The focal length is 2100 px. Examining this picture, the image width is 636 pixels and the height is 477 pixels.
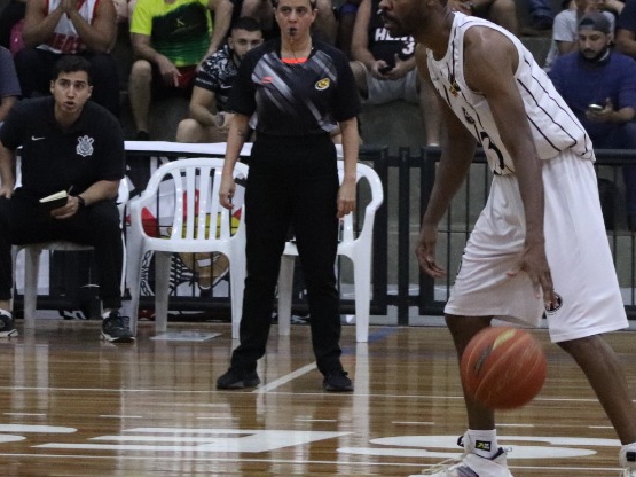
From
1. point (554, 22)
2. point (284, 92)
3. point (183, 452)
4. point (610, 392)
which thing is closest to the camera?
point (610, 392)

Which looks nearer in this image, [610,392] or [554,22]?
[610,392]

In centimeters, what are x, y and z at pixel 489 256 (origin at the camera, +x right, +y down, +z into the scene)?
(58, 6, 715)

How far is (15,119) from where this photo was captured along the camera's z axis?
13.7 metres

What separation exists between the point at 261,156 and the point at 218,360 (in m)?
2.06

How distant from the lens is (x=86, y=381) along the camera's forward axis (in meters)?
11.1

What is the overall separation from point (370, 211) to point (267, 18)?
3.11 metres

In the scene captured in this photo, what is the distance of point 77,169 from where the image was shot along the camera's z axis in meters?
13.7

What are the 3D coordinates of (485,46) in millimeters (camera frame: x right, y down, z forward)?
(547, -627, 6868)

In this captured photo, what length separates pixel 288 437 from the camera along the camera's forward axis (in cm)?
897

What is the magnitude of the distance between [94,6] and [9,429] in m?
7.47

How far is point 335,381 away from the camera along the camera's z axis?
1073 cm

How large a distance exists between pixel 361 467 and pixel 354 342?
5560 millimetres

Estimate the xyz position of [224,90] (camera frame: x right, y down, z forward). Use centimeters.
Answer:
(-70, -110, 1559)

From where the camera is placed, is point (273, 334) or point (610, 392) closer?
point (610, 392)

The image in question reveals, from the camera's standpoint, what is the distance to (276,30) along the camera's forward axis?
1660 cm

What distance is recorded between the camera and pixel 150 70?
52.6 feet

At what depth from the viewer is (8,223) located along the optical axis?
1372 cm

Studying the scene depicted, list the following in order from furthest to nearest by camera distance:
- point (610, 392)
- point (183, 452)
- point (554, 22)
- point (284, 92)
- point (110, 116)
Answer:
point (554, 22) → point (110, 116) → point (284, 92) → point (183, 452) → point (610, 392)

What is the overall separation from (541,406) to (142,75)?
21.4 ft

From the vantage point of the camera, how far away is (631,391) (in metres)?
11.1

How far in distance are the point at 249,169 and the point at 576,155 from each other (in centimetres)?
392

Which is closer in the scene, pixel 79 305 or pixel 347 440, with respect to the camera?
pixel 347 440
